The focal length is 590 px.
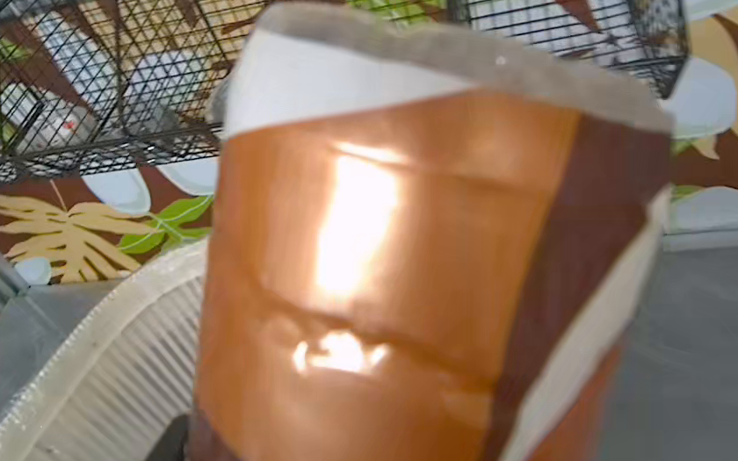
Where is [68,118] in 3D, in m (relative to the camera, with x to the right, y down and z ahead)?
(-0.329, -0.117, 0.628)

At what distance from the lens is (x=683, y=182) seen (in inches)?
22.81

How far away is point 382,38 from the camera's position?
0.185 feet

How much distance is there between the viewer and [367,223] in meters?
0.057

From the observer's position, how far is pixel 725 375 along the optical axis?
52.0cm

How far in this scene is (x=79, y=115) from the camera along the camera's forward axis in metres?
0.621

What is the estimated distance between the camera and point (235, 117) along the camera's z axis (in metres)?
0.063

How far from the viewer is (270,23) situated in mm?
59

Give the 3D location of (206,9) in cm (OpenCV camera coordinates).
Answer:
(-14.6, -18.8, 50.4)

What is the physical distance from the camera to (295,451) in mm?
65

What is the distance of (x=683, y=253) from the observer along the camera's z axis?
1.962 ft

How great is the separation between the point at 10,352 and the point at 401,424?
2.844 ft

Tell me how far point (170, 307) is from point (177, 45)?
0.930 feet

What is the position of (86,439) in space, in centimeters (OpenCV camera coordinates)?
(-15.0, 10.0, 33.5)
